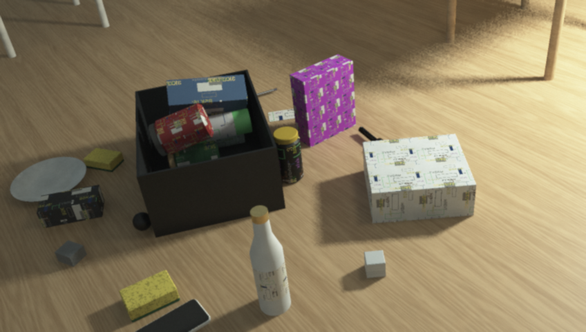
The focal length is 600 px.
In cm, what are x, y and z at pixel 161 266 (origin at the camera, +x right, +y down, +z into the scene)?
(-27.8, 21.2, 126.4)

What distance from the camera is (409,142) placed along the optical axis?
54.87 inches

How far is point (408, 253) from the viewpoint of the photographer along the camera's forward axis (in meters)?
1.220

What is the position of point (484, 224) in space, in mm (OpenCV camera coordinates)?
(406, 124, 1266)

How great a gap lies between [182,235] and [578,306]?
80.8 cm

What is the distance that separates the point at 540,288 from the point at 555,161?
0.418 m

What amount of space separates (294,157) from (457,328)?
1.797 ft

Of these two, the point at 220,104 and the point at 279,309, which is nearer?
the point at 279,309

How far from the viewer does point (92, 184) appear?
60.61 inches

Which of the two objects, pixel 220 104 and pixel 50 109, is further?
pixel 50 109

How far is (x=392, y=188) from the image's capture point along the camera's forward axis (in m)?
1.263

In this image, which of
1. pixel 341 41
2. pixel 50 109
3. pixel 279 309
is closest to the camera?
pixel 279 309

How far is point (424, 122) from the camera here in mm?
1615

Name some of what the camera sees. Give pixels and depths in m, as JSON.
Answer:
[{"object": "bottle", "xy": [268, 265], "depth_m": 1.049}, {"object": "sponge", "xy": [104, 160], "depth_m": 1.573}, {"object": "box", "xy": [208, 94], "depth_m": 1.441}]

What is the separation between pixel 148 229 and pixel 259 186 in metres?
0.277

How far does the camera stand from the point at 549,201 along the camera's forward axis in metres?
1.303

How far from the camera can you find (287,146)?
1.386 m

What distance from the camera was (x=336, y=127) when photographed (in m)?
1.596
